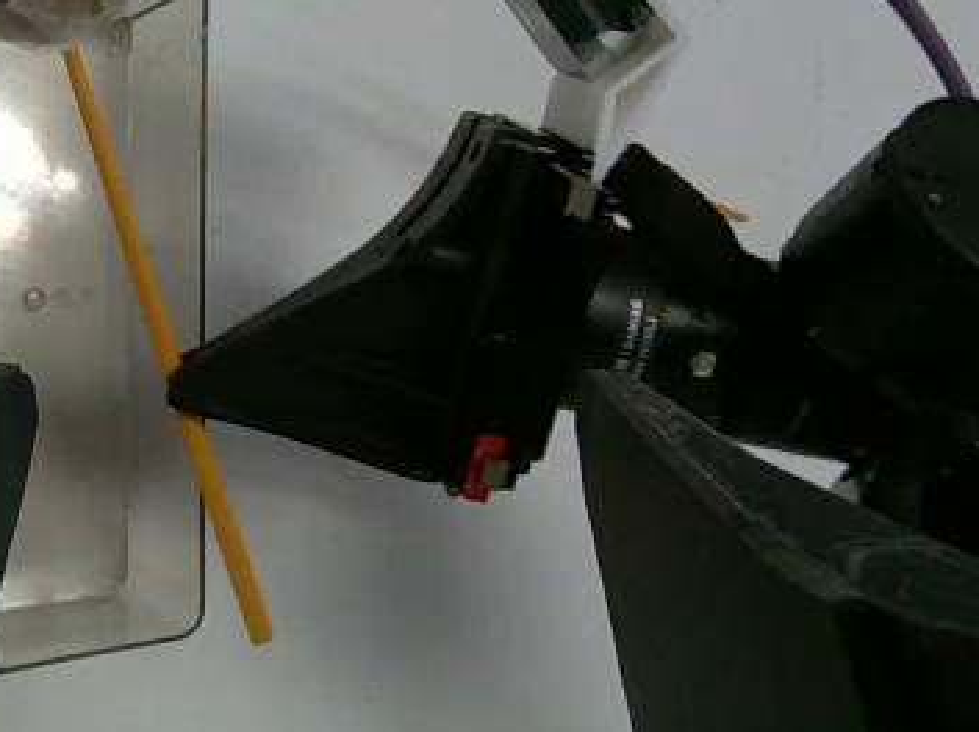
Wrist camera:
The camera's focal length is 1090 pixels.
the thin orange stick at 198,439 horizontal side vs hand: Left.
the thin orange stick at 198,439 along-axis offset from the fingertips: 9.9 centimetres.
